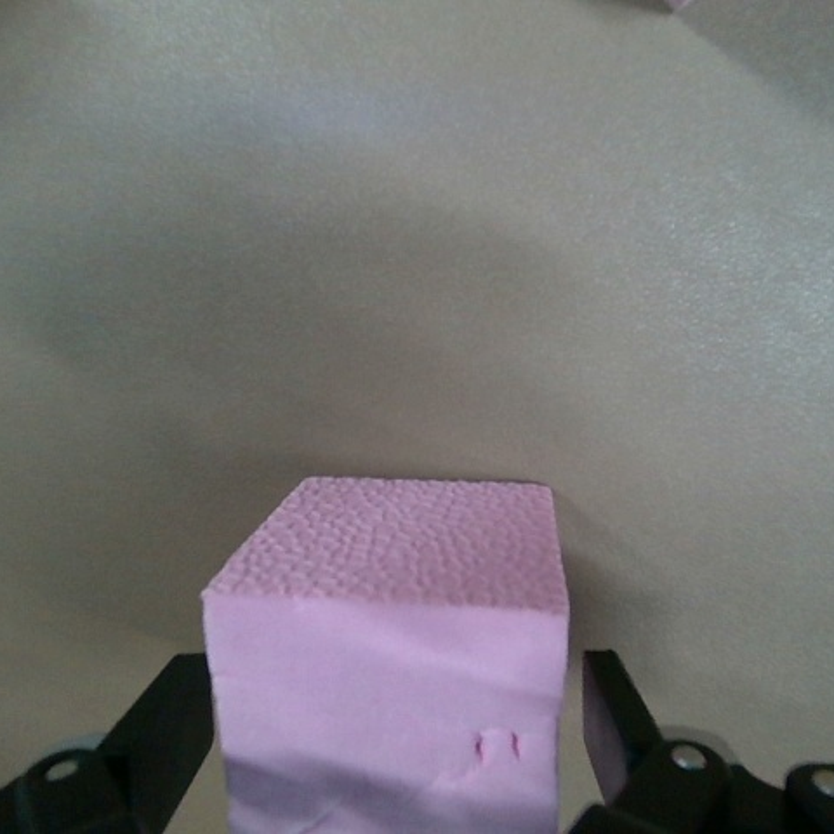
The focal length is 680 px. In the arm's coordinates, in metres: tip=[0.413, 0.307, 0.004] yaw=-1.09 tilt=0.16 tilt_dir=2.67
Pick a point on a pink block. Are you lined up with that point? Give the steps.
Pink block: at (390, 621)
Spot straight below the gripper: (403, 647)
Error right in the picture: about 0.009 m
Error up in the picture: about 0.041 m
Picture right, in the arm's axes = (cos(yaw), sin(yaw)) = (cos(-1.09), sin(-1.09)) = (0.462, -0.887)
Picture up, in the arm's axes = (-sin(yaw), cos(yaw)) = (0.887, 0.462)
Move = error right * picture right + error up * picture up = 0.009 * (0.462, -0.887) + 0.041 * (0.887, 0.462) = (0.041, 0.011) m
Target = tip + move = (0.413, 0.307) + (0.041, 0.011) = (0.454, 0.318) m
Distance to move = sqrt(0.041^2 + 0.011^2) = 0.042 m
Lined up (within 0.02 m)? 0.042 >= 0.02, so no
